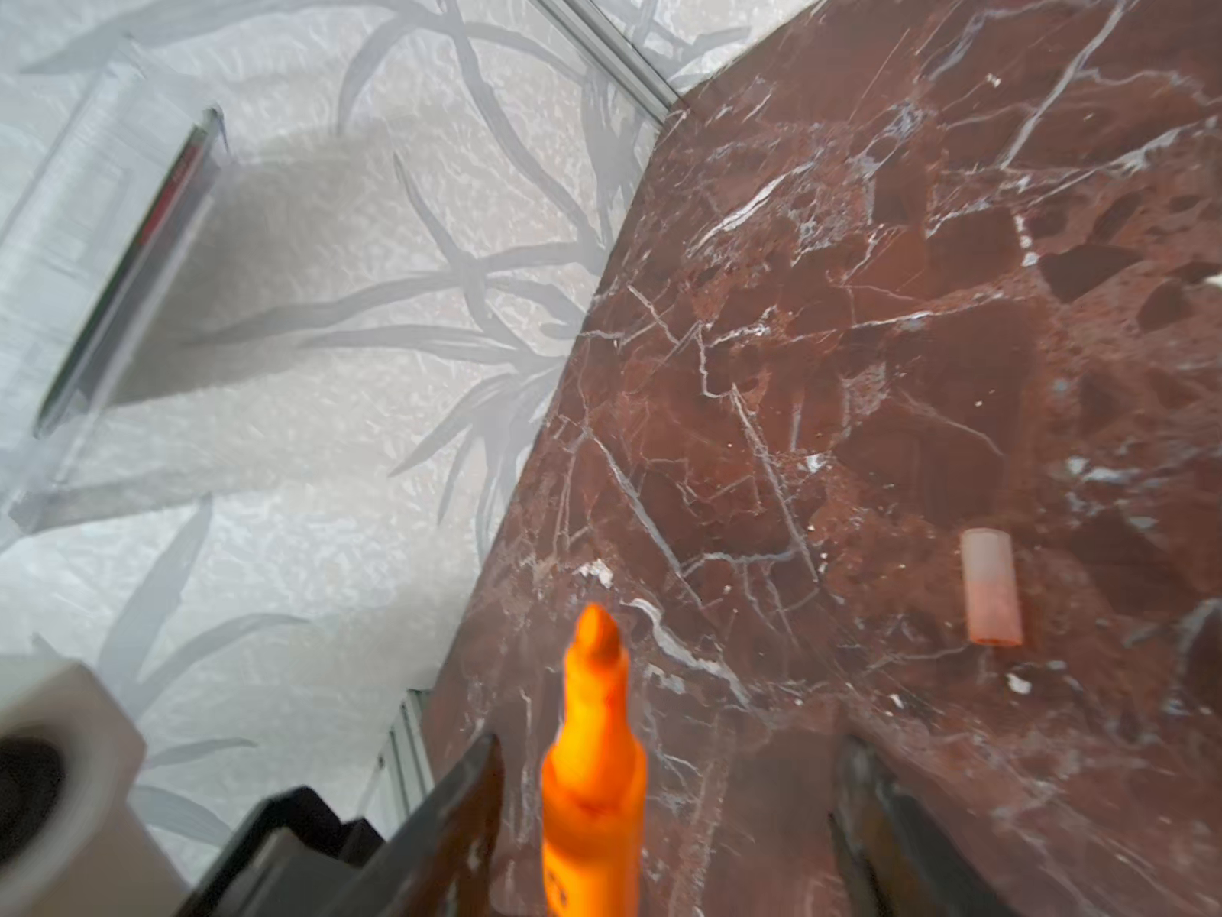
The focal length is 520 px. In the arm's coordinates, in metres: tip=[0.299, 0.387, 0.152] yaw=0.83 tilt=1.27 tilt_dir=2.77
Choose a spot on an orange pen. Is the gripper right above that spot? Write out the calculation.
Orange pen: pixel (596, 769)
Where the gripper would land: (976, 799)
Gap right in the picture ~ 0.017 m, after correcting for the viewing angle (in raw pixels, the point is left of the landing spot)
Gap up in the picture ~ -0.006 m, after correcting for the viewing angle (in raw pixels, the point is above the landing spot)
Picture right, in the arm's axes = (cos(yaw), sin(yaw)) = (cos(0.83), sin(0.83)) = (0.675, 0.738)
Picture up, in the arm's axes = (-sin(yaw), cos(yaw)) = (-0.738, 0.675)
Move = gap right * picture right + gap up * picture up = 0.017 * (0.675, 0.738) + (-0.006) * (-0.738, 0.675) = (0.016, 0.008) m
Target = tip + move = (0.299, 0.387) + (0.016, 0.008) = (0.315, 0.395) m
Length of the move = sqrt(0.016**2 + 0.008**2) = 0.018 m
Lined up (within 0.02 m)? 0.018 < 0.02, so yes
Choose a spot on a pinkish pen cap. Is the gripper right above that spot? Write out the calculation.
Pinkish pen cap: pixel (993, 606)
Where the gripper would land: (976, 799)
Gap right in the picture ~ 0.028 m
Gap up in the picture ~ 0.051 m
Picture right, in the arm's axes = (cos(yaw), sin(yaw)) = (cos(0.83), sin(0.83)) = (0.675, 0.738)
Picture up, in the arm's axes = (-sin(yaw), cos(yaw)) = (-0.738, 0.675)
Move = gap right * picture right + gap up * picture up = 0.028 * (0.675, 0.738) + 0.051 * (-0.738, 0.675) = (-0.019, 0.055) m
Target = tip + move = (0.299, 0.387) + (-0.019, 0.055) = (0.280, 0.442) m
Length of the move = sqrt((-0.019)**2 + 0.055**2) = 0.058 m
Lined up (within 0.02 m)? 0.058 >= 0.02, so no
